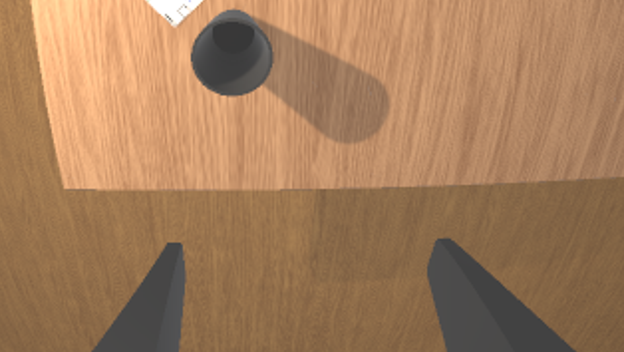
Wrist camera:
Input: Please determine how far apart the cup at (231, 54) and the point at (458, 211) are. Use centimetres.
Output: Looks like 136.0 centimetres.
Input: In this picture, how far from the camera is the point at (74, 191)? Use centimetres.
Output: The point at (74, 191) sits about 138.2 centimetres away.
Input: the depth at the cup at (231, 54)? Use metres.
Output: 0.445 metres, roughly.
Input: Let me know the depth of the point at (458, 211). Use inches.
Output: About 64.4 inches.
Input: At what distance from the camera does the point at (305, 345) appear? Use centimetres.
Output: I'd estimate 191.8 centimetres.
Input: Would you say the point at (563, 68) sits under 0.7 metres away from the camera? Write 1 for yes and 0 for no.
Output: 1
